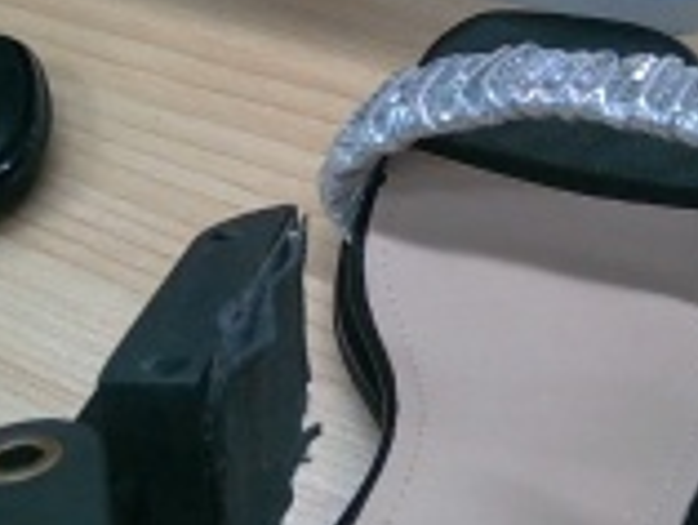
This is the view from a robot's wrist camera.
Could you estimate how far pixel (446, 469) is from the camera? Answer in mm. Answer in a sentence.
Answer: Pixel (446, 469) appears at a camera distance of 155 mm.
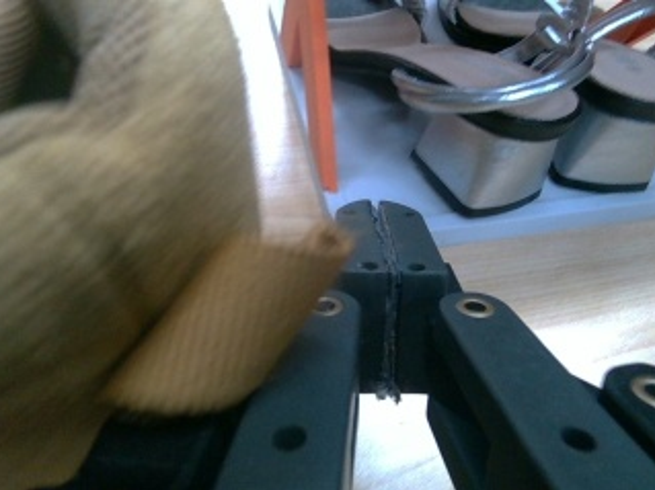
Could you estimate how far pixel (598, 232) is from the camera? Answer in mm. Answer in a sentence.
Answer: Pixel (598, 232) appears at a camera distance of 218 mm.
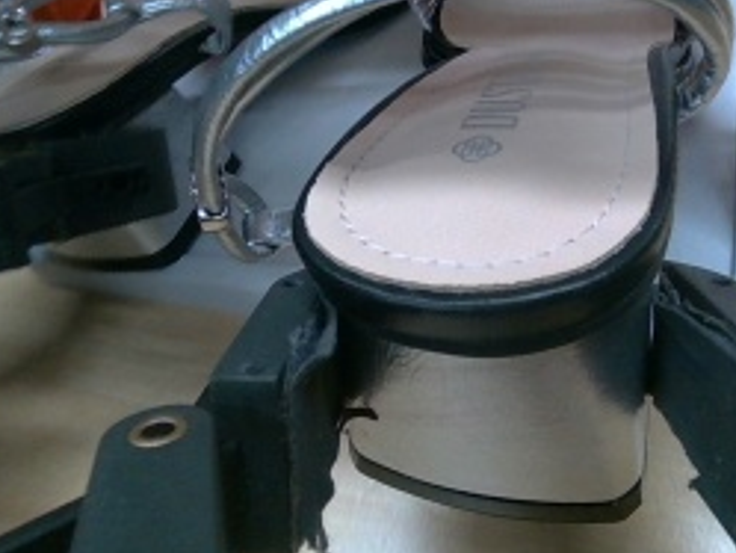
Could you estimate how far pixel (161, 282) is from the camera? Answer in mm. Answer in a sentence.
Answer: Pixel (161, 282) appears at a camera distance of 201 mm.
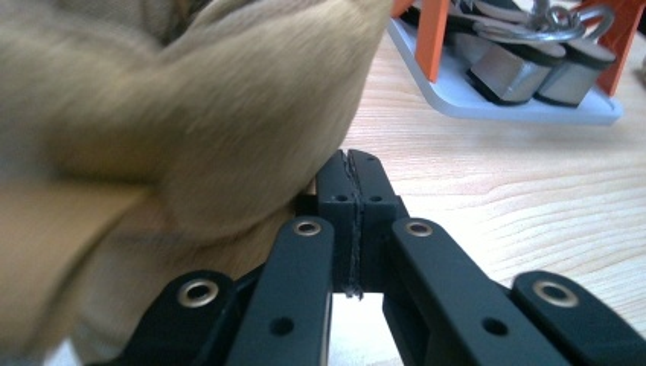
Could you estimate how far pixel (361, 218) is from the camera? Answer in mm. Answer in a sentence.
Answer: Pixel (361, 218) appears at a camera distance of 87 mm.
